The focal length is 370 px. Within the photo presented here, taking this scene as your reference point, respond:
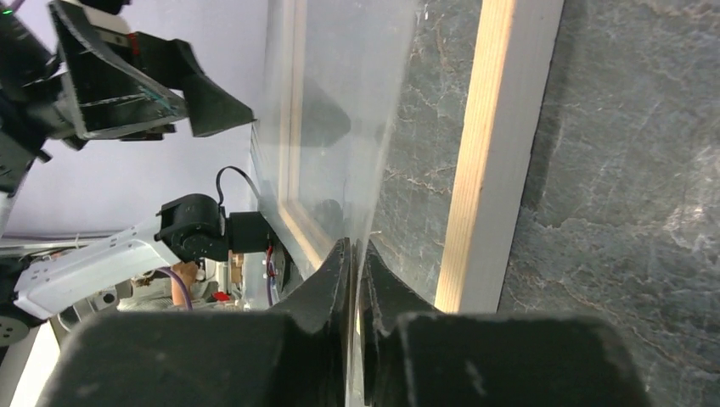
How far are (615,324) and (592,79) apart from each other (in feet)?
0.239

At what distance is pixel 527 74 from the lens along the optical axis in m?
0.120

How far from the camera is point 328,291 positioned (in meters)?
0.089

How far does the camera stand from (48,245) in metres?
0.746

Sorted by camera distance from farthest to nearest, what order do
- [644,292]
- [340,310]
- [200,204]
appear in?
[200,204], [644,292], [340,310]

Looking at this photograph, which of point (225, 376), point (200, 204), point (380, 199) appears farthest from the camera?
point (200, 204)

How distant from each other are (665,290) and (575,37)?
78 mm

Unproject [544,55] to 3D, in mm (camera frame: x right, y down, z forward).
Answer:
(62, -50, 121)

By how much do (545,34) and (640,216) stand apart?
0.210 feet

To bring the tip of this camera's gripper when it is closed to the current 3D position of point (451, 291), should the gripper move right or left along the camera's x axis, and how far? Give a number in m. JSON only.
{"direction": "right", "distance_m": 0.038}

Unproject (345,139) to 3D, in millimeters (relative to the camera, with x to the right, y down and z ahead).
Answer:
(-11, -53, 297)

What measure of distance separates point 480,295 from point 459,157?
0.054 meters

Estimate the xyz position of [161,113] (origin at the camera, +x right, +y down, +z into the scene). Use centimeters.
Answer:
(-14.9, -7.0, 27.7)

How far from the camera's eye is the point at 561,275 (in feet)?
0.398

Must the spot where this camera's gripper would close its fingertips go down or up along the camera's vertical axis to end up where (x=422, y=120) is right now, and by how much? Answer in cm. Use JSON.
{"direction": "up", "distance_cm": 6.1}

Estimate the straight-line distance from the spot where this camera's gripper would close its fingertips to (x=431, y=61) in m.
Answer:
0.103

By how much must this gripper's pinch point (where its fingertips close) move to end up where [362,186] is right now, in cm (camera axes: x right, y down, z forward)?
(0.5, -3.0, 11.7)

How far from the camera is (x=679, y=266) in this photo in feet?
0.299

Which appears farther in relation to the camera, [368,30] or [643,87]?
[368,30]

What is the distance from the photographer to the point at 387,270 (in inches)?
4.16

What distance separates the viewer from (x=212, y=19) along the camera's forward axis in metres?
0.639

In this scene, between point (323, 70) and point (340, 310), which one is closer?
point (340, 310)

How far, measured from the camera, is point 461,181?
0.444ft

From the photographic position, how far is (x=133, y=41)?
1.108 feet

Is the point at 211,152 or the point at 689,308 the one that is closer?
the point at 689,308

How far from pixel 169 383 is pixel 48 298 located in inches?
21.87

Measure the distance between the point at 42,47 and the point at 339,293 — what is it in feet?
1.335
